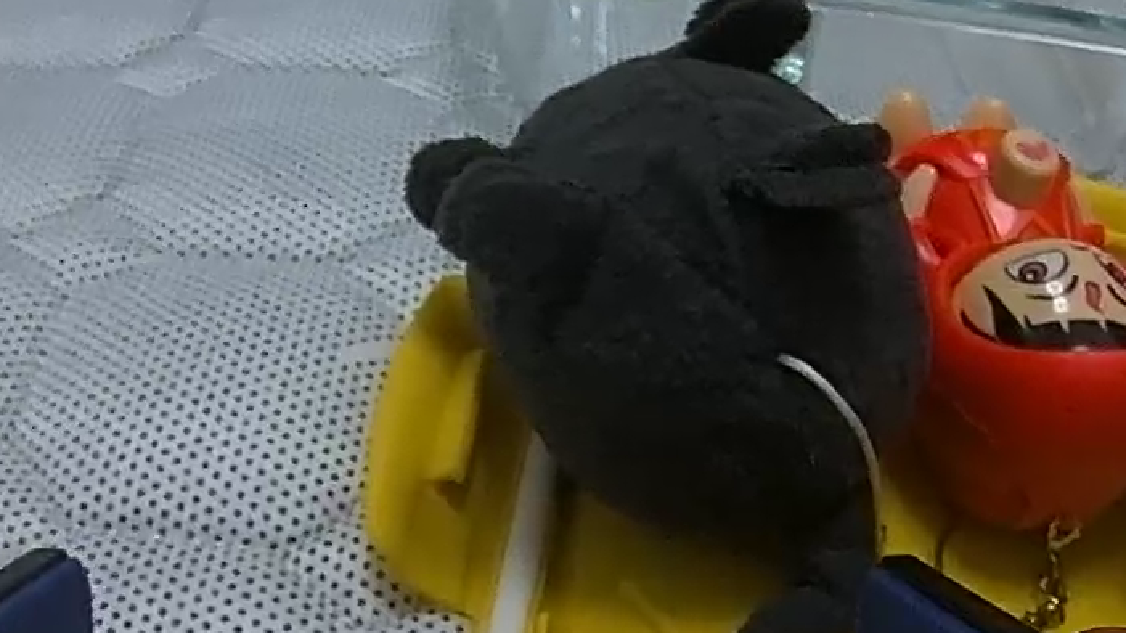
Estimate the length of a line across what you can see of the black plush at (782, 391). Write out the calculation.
Real size: about 5.7 cm
Edges: (585, 490), (927, 320)
Apparent size = sqrt((927 - 585)^2 + (490 - 320)^2) = 382 px
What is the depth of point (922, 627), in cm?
11.8
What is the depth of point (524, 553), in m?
0.193
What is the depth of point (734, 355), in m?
0.156
